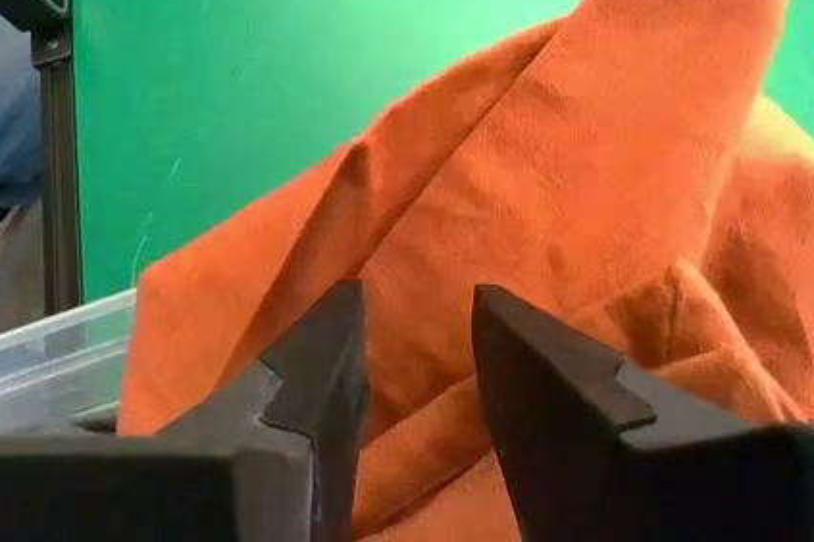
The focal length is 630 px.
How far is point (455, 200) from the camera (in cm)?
10.7
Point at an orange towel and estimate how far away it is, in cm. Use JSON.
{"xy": [589, 175], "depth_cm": 10.2}
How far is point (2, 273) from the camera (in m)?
1.153
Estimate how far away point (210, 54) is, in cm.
33.9
